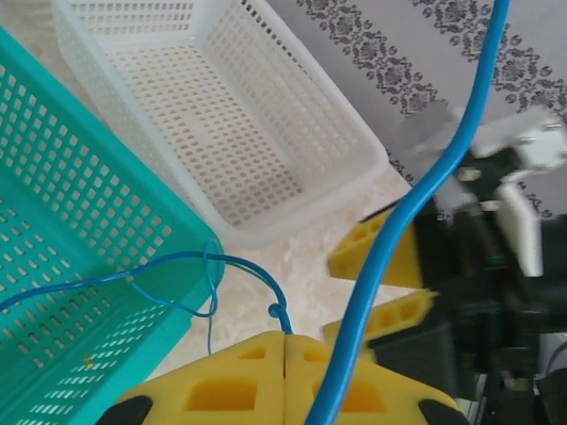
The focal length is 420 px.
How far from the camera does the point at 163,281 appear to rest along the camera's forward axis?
0.319m

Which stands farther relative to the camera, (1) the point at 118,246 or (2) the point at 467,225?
(1) the point at 118,246

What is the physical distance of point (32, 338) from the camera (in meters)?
0.304

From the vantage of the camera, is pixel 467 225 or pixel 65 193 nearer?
pixel 467 225

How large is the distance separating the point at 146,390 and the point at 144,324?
0.223 m

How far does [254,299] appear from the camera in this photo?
0.420 metres

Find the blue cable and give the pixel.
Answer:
(481, 92)

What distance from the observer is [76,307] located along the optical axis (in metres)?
0.329

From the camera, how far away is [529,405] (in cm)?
45.6

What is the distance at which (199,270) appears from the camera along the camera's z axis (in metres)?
0.292

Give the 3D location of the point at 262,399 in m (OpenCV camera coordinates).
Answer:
(-0.003, 0.029, 0.065)

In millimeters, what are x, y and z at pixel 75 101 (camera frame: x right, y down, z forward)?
(-151, -80, 299)

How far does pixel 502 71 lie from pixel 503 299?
535mm

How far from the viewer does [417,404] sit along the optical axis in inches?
2.50

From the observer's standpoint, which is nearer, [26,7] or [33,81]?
[33,81]

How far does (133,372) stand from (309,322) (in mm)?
238

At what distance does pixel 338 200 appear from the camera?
39.7 centimetres

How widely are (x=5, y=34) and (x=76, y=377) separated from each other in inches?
9.69
